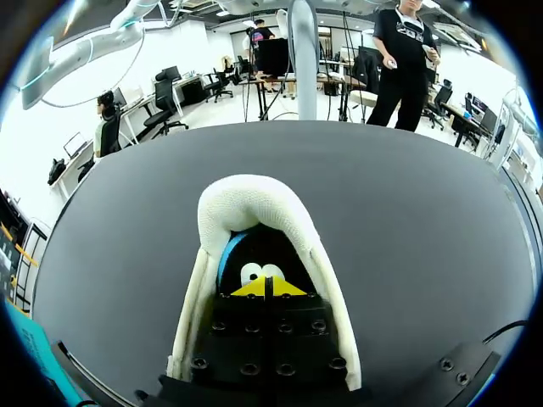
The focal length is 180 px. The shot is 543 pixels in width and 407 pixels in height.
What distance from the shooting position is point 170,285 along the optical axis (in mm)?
158

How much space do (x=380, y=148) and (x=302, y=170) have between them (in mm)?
175

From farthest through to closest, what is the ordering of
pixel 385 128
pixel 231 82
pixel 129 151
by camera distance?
pixel 231 82 → pixel 129 151 → pixel 385 128

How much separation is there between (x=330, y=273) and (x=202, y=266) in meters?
0.059

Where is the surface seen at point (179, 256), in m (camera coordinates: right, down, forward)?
(-0.104, 0.056, 0.182)

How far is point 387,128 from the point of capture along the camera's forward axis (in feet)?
1.108

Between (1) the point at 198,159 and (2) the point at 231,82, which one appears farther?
(2) the point at 231,82

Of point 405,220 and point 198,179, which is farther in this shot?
point 198,179

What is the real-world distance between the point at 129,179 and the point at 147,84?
3.985m

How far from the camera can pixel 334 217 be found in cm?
19.5

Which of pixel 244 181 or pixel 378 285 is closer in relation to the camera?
pixel 244 181

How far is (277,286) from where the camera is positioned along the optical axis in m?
0.091

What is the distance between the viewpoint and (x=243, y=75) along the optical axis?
4298mm

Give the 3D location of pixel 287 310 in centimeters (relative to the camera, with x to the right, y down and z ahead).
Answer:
(0.8, 4.6, 7.1)

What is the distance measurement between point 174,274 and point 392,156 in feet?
1.256

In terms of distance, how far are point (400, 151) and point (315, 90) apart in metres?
0.569

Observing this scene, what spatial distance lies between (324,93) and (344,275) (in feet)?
12.570

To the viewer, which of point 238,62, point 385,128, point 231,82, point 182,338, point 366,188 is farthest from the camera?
point 231,82

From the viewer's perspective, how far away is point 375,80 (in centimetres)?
204.8

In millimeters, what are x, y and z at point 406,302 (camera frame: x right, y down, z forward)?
(133, 92, 117)

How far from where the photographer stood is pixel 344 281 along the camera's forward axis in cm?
14.7

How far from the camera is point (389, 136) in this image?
314 mm

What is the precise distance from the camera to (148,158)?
0.364 m
